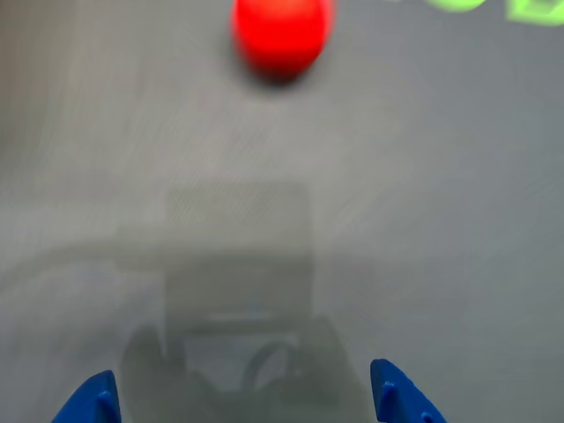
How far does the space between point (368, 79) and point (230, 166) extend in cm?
8.8

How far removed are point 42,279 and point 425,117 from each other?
205 mm

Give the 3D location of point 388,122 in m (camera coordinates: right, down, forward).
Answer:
(0.058, -0.050, 0.164)

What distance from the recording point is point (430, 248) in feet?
0.529

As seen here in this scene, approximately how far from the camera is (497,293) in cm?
16.3

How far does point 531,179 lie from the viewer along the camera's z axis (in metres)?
0.170

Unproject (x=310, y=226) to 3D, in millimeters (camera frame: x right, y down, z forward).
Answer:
(15, 6, 155)

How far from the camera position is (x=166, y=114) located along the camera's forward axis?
151 mm

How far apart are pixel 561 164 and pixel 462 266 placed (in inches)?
3.41

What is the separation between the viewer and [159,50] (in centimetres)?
15.3

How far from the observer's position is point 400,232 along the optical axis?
0.525ft

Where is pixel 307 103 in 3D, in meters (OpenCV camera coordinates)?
(0.014, -0.059, 0.160)

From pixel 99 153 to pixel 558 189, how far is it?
0.805ft

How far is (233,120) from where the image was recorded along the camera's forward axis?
6.09 inches

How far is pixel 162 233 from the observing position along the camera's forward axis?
0.147m

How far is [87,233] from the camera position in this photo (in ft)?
0.467

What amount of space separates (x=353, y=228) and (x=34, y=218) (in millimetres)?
152

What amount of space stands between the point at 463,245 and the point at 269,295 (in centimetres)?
10.6
